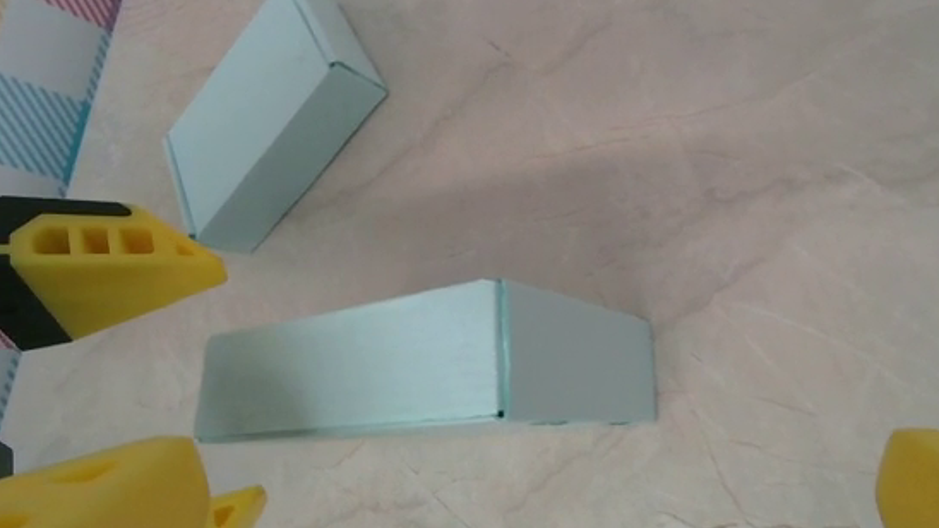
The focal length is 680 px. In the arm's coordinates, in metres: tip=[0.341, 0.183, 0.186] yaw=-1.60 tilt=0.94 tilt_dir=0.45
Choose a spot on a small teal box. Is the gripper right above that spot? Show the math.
Small teal box: pixel (293, 88)
Spot straight below the gripper: (811, 456)
Error right in the image ≈ -0.250 m
Error up in the image ≈ 0.206 m
Image right, in the arm's axes = (cos(yaw), sin(yaw)) = (cos(-1.60), sin(-1.60)) = (-0.029, -1.000)
Image up, in the arm's axes = (-sin(yaw), cos(yaw)) = (1.000, -0.029)
Move = error right × image right + error up × image up = -0.250 × (-0.029, -1.000) + 0.206 × (1.000, -0.029) = (0.213, 0.244) m
Target = tip + move = (0.341, 0.183) + (0.213, 0.244) = (0.554, 0.427) m
Length of the move = √(0.213² + 0.244²) = 0.324 m
Lined up (within 0.02 m)? 0.324 ≥ 0.02, so no
